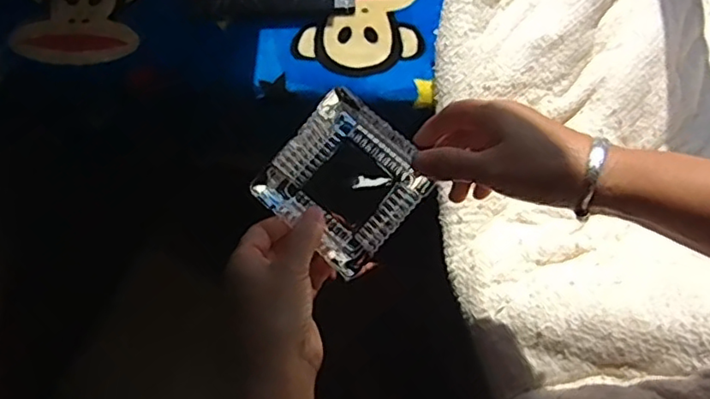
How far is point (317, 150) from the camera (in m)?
0.434
